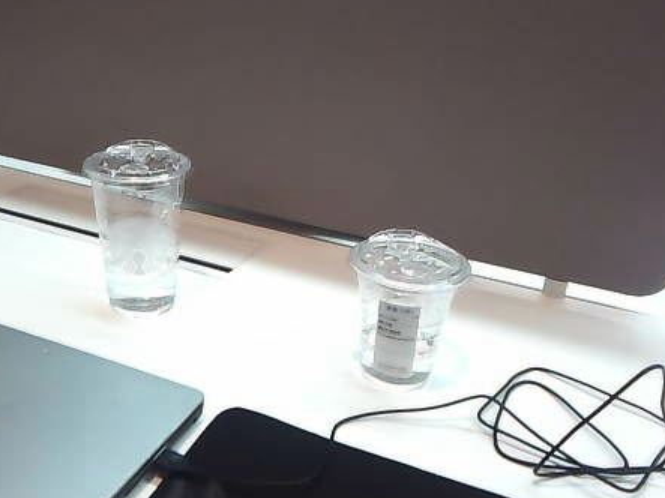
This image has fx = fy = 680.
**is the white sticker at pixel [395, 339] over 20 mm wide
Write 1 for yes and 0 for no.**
1

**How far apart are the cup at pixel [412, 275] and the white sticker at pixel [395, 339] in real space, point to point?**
55 mm.

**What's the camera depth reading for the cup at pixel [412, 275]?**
517 mm.

